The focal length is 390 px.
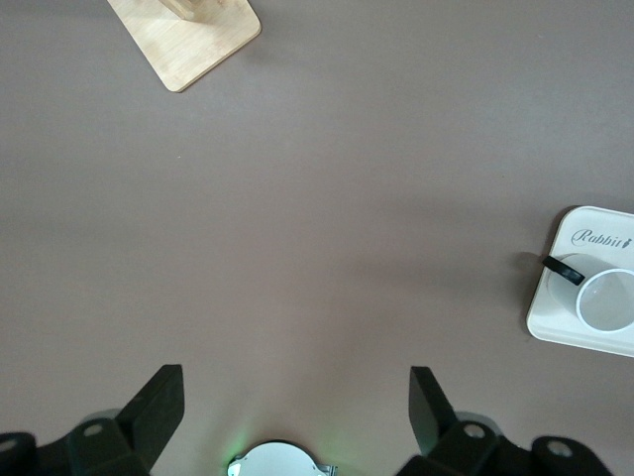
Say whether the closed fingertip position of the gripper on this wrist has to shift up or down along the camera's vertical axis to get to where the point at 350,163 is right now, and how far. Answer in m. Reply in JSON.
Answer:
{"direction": "up", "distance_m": 0.179}

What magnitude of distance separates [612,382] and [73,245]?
916mm

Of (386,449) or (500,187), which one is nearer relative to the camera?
(500,187)

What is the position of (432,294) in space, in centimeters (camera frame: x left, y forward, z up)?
(-17.8, 61.0, -8.2)

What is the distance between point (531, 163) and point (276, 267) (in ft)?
1.350

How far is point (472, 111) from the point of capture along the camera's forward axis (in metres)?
0.543

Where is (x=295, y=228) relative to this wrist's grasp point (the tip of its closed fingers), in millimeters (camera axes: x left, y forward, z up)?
(28, 432, 83)

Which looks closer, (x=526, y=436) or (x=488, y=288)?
(x=488, y=288)

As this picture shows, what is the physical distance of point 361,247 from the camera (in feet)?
1.962

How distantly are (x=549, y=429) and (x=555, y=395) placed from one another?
69 millimetres

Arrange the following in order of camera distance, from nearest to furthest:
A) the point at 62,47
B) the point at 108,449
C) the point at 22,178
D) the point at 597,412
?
the point at 108,449
the point at 62,47
the point at 22,178
the point at 597,412

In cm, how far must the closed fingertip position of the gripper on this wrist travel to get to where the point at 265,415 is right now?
57.6

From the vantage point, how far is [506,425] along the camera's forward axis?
0.661 metres

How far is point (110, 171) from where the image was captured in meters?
0.587

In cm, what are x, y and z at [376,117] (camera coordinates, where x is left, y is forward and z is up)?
(-8.1, 55.1, 17.9)

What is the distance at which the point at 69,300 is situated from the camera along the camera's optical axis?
2.109 feet

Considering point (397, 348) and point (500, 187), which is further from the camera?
point (397, 348)

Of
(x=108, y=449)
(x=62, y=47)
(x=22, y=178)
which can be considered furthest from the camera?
(x=22, y=178)

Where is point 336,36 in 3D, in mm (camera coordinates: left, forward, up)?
(-22, 528, 285)

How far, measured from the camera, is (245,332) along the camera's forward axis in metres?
0.642

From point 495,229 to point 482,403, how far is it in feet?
0.994

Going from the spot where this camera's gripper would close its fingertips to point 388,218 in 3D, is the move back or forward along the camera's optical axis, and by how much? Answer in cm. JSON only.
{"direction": "forward", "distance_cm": 42.1}

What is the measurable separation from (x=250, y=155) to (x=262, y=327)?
0.280 m

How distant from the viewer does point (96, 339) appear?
0.658 metres

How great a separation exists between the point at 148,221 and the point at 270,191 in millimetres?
203

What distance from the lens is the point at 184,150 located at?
57.5 cm

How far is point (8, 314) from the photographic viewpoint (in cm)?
65.4
